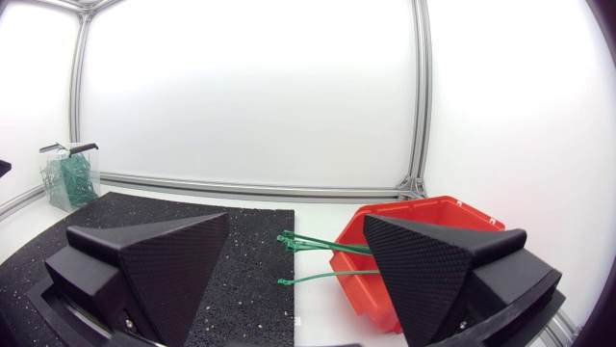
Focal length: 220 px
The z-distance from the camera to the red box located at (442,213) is 316 mm.
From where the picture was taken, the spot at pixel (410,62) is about 563 mm away.
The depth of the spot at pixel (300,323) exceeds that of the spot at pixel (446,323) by 181 mm.
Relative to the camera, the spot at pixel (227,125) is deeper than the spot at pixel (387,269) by 529 mm.
